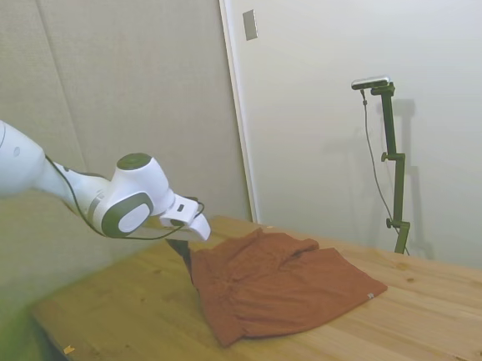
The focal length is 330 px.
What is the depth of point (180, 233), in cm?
81.5
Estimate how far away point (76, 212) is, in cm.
70.0
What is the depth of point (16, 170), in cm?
47.8
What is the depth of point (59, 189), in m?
0.659
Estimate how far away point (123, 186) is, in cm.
66.2
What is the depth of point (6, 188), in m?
0.482
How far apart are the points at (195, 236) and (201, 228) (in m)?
0.033
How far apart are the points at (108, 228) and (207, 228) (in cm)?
23.5
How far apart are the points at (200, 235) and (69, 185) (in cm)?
29.7
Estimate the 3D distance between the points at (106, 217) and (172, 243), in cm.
25.6
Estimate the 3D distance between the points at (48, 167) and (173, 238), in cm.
32.5
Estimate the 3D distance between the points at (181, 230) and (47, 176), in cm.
30.4
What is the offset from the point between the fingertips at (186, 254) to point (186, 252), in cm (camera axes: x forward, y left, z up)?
-2.7, -0.7, 1.3
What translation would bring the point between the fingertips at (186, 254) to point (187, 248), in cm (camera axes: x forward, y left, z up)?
-2.6, -0.9, 2.4
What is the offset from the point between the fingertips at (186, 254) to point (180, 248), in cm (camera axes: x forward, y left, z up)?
-4.2, 0.5, 2.7
